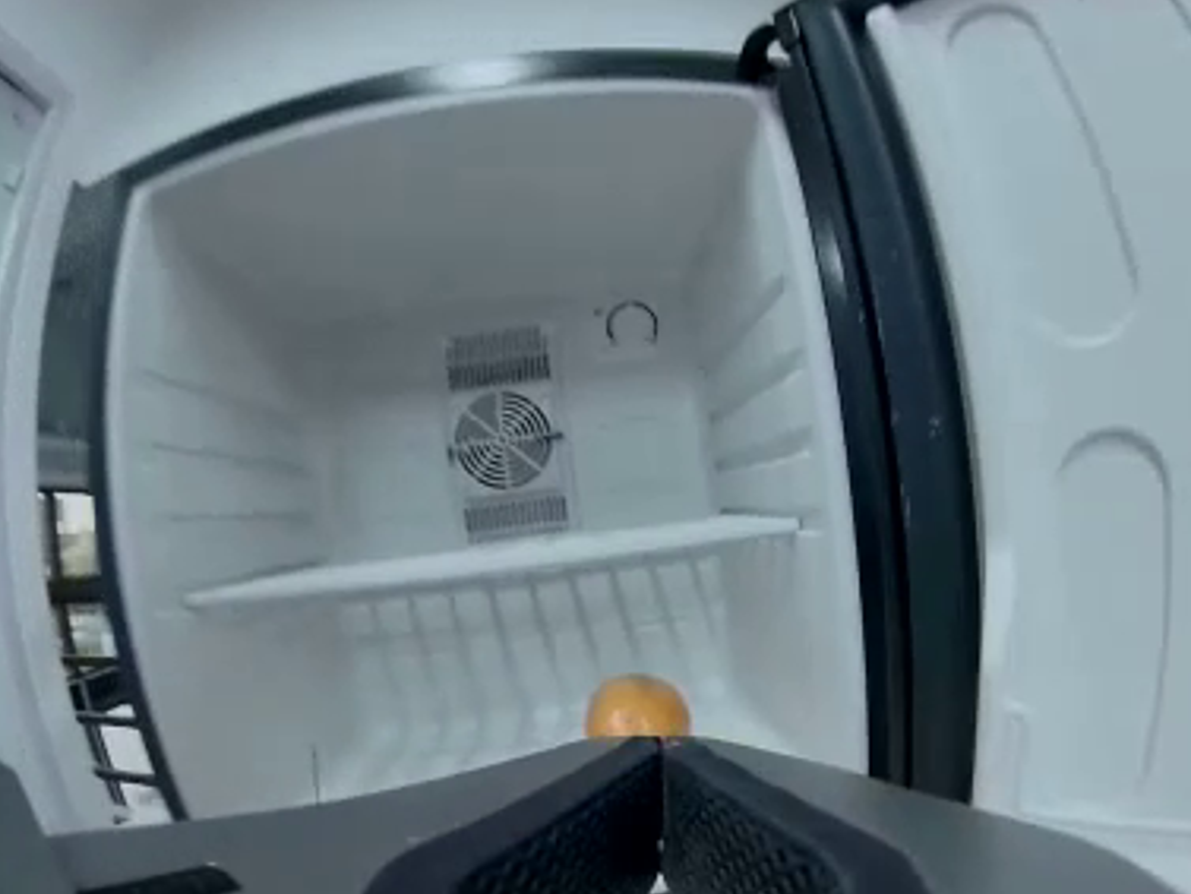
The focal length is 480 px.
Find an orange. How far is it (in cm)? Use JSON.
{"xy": [633, 709], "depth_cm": 27.7}
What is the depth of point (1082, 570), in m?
0.136
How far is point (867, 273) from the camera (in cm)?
17.1
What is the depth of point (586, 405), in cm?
40.5
